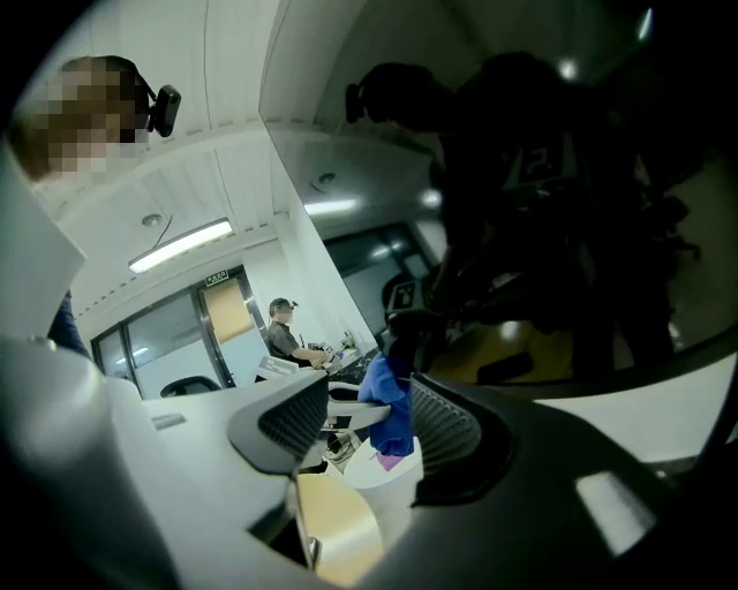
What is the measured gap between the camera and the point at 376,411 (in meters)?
0.205

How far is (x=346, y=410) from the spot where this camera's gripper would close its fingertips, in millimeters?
138

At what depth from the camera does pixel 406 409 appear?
0.695 feet

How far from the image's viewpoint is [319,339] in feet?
7.427

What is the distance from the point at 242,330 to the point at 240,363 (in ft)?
1.547

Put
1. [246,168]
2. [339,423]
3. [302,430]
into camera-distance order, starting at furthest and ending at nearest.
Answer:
[246,168], [339,423], [302,430]

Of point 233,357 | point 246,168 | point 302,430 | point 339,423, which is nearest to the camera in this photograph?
point 302,430

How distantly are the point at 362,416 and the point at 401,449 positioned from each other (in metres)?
0.083

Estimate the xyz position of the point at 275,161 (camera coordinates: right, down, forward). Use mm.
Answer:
(-996, -1341, 1440)

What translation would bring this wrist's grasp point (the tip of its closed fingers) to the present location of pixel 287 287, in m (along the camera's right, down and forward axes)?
(-1.153, -0.095, 2.197)

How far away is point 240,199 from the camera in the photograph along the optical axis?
5.285ft

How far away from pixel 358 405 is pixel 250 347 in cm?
261.1

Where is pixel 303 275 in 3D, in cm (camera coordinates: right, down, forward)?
(-89.3, -19.5, 223.9)

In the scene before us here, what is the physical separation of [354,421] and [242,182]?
2250 millimetres

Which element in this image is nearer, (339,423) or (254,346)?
(339,423)

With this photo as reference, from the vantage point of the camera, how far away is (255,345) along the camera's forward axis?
2.145 metres

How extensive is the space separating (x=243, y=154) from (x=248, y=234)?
4.024 ft

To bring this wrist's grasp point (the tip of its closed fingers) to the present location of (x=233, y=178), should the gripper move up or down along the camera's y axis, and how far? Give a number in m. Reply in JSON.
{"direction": "up", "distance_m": 1.197}

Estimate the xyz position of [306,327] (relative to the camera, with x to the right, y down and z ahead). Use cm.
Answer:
(-86.9, 50.3, 224.2)

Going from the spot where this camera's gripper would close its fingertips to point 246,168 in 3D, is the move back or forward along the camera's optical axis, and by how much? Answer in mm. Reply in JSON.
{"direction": "forward", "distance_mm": 1212}

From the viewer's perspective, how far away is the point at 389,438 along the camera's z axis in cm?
19.7

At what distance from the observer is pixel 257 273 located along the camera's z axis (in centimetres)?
218.9

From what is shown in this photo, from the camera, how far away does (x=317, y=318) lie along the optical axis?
90.60 inches

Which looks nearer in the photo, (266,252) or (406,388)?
(406,388)

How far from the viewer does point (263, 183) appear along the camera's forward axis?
1609 mm

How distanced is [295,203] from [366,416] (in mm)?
2149

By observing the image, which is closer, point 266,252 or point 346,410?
point 346,410
